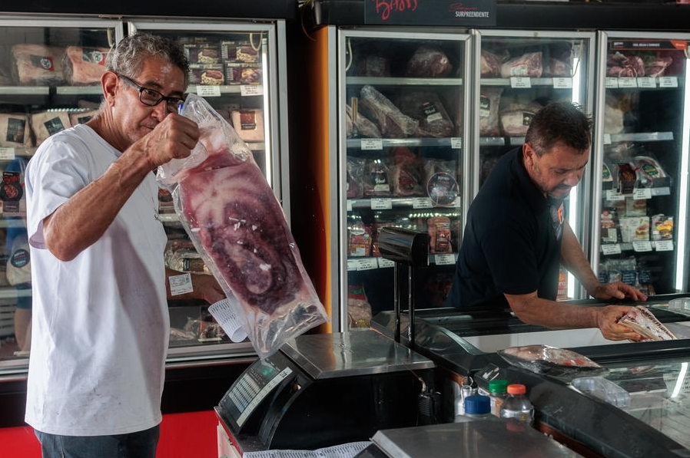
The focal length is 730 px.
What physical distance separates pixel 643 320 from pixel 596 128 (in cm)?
217

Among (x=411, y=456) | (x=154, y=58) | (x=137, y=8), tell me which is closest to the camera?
(x=411, y=456)

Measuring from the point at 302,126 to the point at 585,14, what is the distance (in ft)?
5.25

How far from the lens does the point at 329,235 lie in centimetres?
366

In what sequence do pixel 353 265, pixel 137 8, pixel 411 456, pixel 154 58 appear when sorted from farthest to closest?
pixel 353 265, pixel 137 8, pixel 154 58, pixel 411 456

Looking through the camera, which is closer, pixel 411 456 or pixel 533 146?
pixel 411 456

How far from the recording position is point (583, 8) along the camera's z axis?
377 cm

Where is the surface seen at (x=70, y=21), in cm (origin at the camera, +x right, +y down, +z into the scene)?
(-123, -93, 327)

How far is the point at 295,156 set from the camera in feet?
13.3

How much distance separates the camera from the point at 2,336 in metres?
3.51

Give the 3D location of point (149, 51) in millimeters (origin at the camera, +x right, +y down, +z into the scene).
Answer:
(-478, -434, 1782)

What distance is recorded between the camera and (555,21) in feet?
12.3

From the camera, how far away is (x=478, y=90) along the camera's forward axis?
12.5ft

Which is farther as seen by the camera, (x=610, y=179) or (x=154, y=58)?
(x=610, y=179)

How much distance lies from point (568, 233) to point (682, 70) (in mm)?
1927

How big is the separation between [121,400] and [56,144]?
0.63 meters

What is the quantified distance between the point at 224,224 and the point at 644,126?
3.47 meters

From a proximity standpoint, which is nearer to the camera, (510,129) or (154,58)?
(154,58)

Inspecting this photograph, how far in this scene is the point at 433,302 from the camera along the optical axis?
423cm

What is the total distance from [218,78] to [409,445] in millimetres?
2794

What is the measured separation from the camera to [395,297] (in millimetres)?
1960

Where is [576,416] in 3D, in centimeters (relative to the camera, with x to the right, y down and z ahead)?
(41, 33, 130)

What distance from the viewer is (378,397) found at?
5.43 ft
